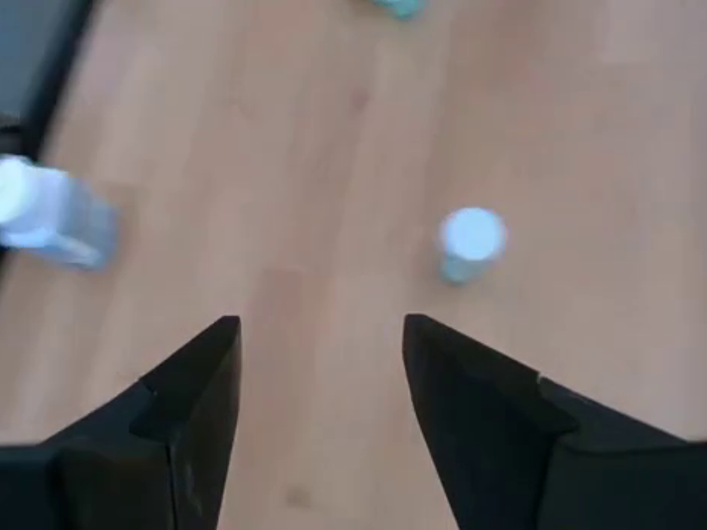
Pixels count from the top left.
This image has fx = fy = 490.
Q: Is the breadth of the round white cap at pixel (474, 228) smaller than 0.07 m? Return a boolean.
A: true
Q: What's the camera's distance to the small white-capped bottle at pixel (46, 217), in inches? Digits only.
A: 10.9
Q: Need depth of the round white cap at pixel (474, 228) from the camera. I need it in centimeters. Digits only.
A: 22.9
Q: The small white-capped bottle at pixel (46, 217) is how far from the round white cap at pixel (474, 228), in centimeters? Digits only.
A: 22.8
